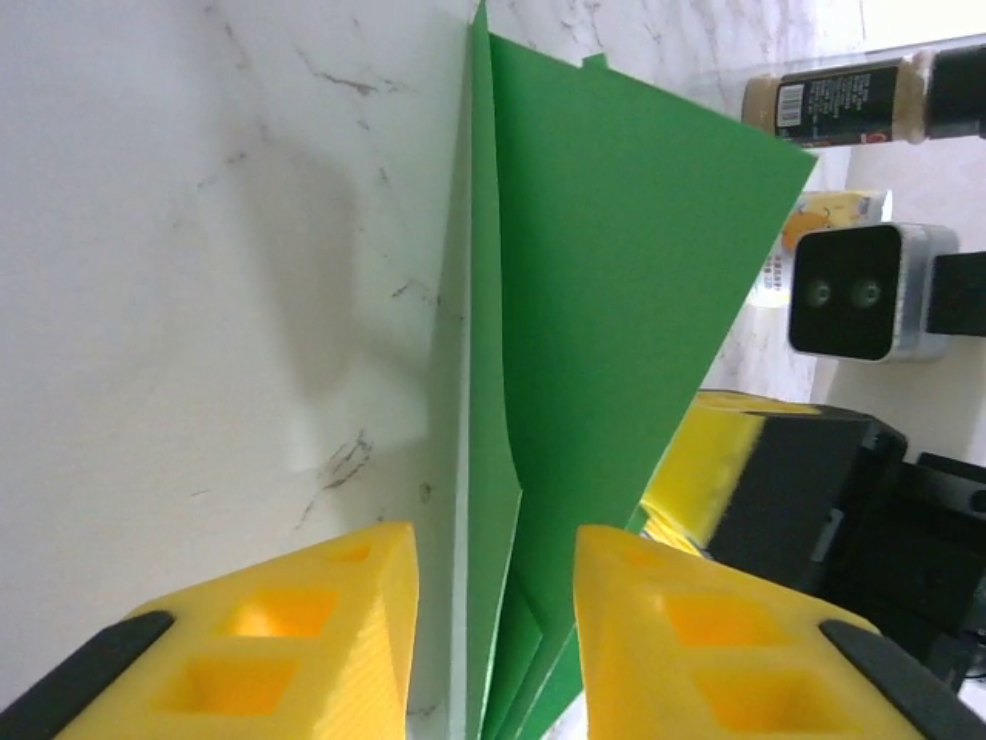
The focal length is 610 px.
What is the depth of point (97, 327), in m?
0.080
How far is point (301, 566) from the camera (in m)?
0.074
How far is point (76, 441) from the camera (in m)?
0.080
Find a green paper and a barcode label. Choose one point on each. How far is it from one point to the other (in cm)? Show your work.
Green paper: pixel (632, 208), depth ≈ 11.0 cm
Barcode label: pixel (789, 99), depth ≈ 29.0 cm
Gap across the image ≈ 15.6 cm
Depth gap = 29.0 - 11.0 = 18.0 cm
Distance = √(gap across the image² + depth gap²) = √(15.6² + 18.0²) = 23.8 cm
